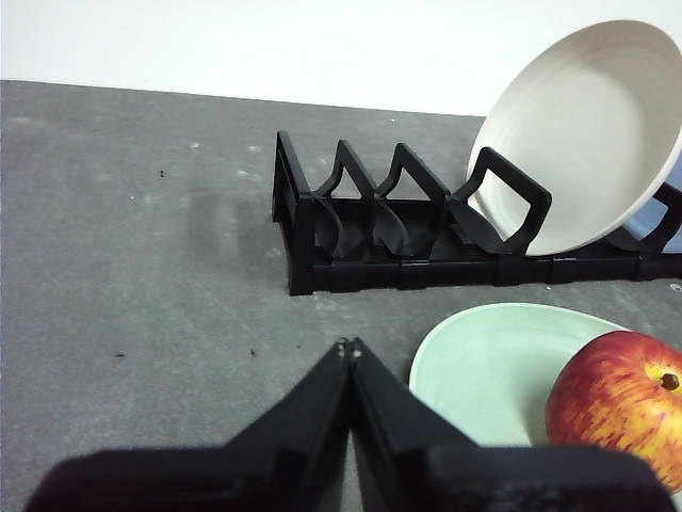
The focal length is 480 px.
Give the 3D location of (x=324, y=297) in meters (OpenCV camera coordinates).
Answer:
(-0.018, 0.029, 0.346)

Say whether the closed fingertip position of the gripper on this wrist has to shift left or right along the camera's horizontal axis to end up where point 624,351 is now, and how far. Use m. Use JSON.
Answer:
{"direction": "right", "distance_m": 0.129}

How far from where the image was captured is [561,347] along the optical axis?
319 mm

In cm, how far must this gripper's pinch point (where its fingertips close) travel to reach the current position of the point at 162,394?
16.5

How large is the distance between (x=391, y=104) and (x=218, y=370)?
60.8 centimetres

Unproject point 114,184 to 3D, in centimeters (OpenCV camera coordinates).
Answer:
(-21.2, -6.6, 44.0)

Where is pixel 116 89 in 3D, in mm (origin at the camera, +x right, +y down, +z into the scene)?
(-316, -228, 663)

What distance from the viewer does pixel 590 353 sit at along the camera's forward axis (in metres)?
0.233

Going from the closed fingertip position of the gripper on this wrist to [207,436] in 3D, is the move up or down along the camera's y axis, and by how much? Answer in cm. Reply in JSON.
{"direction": "down", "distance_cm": 6.2}

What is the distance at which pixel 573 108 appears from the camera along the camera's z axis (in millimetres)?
421

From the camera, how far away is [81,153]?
0.483m

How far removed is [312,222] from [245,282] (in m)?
0.071

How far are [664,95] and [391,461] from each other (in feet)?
1.240

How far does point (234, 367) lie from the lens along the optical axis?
27.9cm

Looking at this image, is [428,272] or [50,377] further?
[428,272]

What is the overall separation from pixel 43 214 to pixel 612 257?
465 millimetres

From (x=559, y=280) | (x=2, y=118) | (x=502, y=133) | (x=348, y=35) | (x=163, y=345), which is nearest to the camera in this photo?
(x=163, y=345)

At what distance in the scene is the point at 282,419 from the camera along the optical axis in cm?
8.7

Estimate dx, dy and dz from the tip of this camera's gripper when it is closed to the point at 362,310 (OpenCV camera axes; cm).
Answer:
(1.0, 1.1, 20.7)

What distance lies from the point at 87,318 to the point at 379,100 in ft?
1.945

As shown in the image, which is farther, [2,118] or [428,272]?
[2,118]

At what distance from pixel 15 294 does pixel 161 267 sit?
0.088 metres

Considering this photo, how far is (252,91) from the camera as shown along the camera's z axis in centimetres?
71.6

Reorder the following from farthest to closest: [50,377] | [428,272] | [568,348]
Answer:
[428,272], [568,348], [50,377]

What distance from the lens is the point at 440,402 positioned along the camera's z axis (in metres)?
0.270

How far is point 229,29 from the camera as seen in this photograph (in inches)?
26.17

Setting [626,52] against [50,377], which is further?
[626,52]
